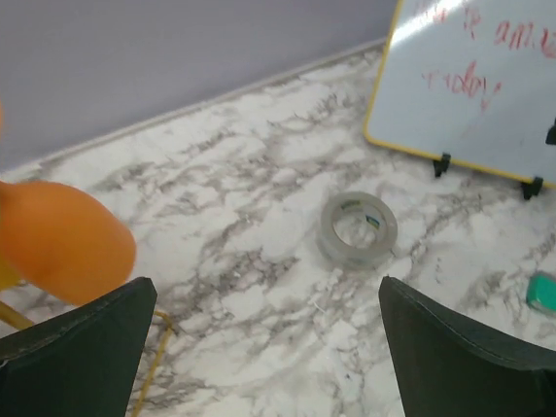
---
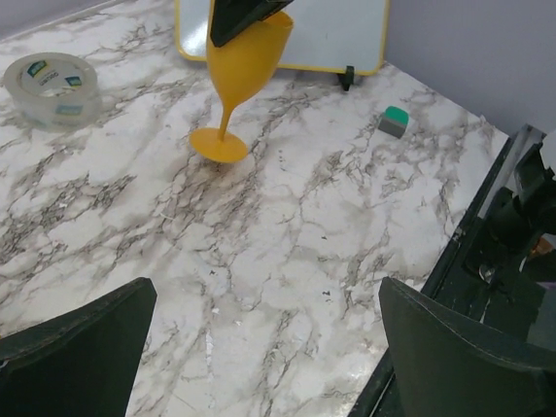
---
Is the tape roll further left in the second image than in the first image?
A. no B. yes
B
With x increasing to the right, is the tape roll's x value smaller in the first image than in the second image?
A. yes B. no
B
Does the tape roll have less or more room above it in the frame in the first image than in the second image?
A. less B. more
B
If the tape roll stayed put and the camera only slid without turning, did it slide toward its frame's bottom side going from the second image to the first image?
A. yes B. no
B
